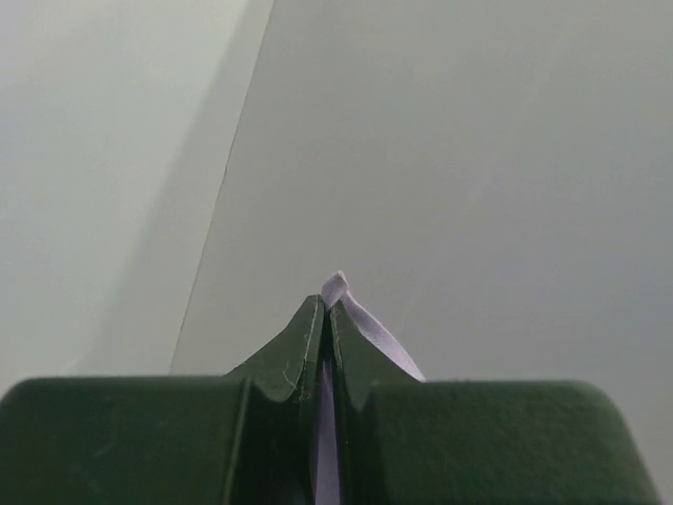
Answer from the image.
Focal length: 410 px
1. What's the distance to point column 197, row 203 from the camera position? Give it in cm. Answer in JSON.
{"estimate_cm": 69.2}
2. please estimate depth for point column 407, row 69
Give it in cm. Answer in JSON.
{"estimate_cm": 62.6}
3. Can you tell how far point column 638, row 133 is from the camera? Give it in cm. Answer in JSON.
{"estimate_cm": 58.0}
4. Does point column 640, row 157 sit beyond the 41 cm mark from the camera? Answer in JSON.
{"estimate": true}
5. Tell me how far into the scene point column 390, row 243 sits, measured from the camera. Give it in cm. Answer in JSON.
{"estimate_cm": 70.0}
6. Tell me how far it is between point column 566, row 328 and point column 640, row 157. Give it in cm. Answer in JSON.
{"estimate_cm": 28.3}
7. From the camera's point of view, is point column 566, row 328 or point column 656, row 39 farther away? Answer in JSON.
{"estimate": "point column 566, row 328"}
